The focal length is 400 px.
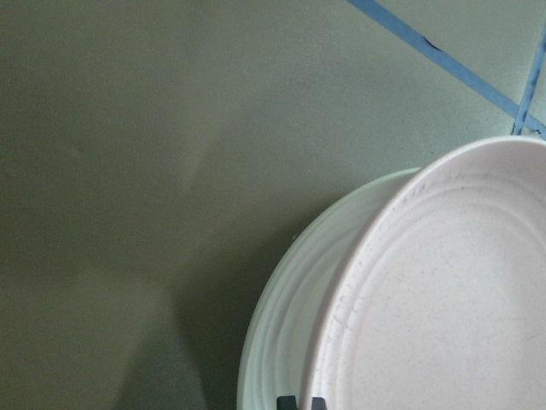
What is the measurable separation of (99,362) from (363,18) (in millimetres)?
222

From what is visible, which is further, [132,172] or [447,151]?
[447,151]

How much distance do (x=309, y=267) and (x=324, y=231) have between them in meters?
0.021

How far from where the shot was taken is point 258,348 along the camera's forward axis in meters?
0.198

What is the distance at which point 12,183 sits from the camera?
0.531 feet

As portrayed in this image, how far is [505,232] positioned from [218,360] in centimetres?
17.0

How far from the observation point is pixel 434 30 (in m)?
0.243

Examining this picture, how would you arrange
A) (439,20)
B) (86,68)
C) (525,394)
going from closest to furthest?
(86,68)
(525,394)
(439,20)

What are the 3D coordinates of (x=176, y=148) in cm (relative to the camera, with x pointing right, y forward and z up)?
(-4.6, 18.6, 2.8)

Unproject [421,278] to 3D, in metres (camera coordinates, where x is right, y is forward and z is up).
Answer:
(0.075, 0.201, -0.036)

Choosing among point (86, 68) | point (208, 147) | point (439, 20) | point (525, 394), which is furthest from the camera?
point (439, 20)

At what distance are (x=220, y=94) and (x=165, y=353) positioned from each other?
0.128 meters

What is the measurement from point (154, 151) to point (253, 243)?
0.218ft

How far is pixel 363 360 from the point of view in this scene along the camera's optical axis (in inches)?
7.44

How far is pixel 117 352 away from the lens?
0.599ft

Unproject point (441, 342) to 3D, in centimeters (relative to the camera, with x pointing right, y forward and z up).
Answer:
(8.6, 20.4, -6.9)

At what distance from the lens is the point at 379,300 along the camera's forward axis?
19.3 cm

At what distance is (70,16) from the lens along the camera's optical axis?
0.543 feet

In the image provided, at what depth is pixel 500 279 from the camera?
0.220 metres

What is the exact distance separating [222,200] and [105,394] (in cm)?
10.4

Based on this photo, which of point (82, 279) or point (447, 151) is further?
point (447, 151)

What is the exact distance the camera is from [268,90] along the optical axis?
0.203 metres
